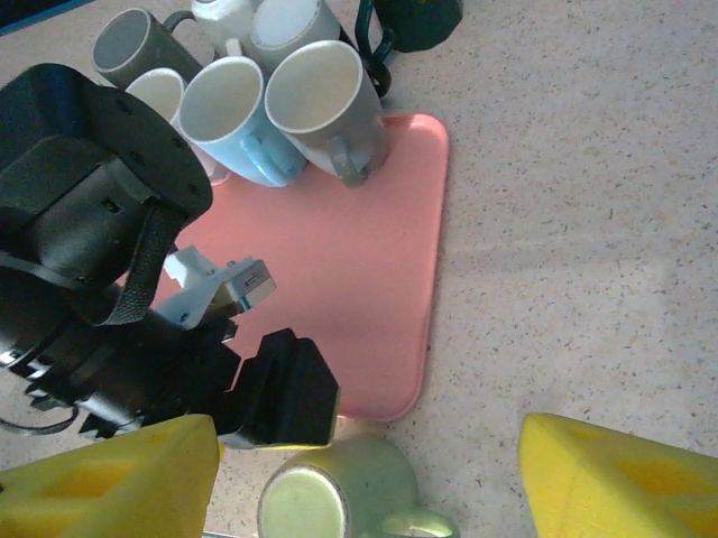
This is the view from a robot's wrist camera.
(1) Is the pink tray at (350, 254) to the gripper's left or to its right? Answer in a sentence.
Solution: To reach the pink tray, the hand has to go left.
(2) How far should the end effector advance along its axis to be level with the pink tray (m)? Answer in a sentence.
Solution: The approach-axis offset between the TCP and the pink tray is 0.288 m.
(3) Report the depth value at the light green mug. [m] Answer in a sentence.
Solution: Seen from the camera, the light green mug lies at a depth of 0.240 m.
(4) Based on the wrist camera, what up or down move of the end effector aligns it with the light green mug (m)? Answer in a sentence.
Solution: To bring the jaws onto the light green mug vertically in the wrist view, the gripper should travel 0.139 m down.
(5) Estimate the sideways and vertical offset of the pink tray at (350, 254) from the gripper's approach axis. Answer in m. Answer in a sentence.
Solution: The alignment correction needed for the pink tray at (350, 254) in the end effector's frame is 0.012 m left and 0.085 m down.
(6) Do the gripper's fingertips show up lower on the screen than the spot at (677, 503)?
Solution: No.
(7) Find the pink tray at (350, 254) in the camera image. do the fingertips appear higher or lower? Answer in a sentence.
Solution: In the camera image, the fingertips appear lower than the pink tray at (350, 254).
